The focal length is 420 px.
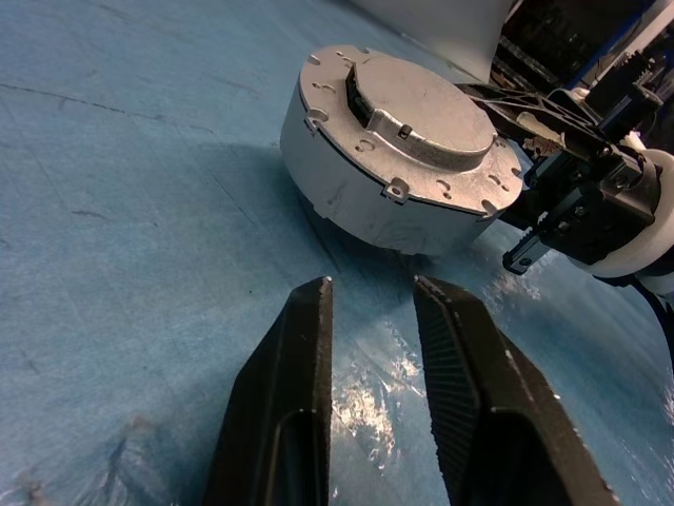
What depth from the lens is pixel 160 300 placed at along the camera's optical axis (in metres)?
0.110

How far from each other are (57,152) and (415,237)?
11.6 centimetres

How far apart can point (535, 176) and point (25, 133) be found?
0.205 m

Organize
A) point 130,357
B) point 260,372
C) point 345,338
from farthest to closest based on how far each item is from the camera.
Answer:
point 345,338 → point 130,357 → point 260,372

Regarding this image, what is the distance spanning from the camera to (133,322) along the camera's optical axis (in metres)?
0.102

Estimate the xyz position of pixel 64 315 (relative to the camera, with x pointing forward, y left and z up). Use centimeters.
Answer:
(9.4, 6.2, -1.4)

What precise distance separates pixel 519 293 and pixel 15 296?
0.759 ft

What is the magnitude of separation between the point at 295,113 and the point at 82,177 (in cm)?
7.0

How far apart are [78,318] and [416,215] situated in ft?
0.319

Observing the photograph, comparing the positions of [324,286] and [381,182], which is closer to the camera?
[324,286]

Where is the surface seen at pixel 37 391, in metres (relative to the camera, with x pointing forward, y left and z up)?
(0.081, 0.059, -0.027)

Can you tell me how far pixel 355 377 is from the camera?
5.07 inches

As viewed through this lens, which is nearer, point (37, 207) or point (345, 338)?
point (37, 207)

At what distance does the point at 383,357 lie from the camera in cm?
14.2

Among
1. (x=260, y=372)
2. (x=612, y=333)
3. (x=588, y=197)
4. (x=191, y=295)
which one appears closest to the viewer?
(x=260, y=372)

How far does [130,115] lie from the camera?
156 mm

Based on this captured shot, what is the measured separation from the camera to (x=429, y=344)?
0.282 ft

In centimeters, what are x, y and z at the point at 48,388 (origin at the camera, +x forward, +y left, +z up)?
(8.3, 5.8, -2.7)

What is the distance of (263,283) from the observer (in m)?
0.135

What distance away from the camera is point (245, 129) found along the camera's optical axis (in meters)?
0.196

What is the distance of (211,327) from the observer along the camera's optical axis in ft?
0.371

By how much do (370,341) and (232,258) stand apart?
54 mm

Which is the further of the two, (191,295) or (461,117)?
(461,117)
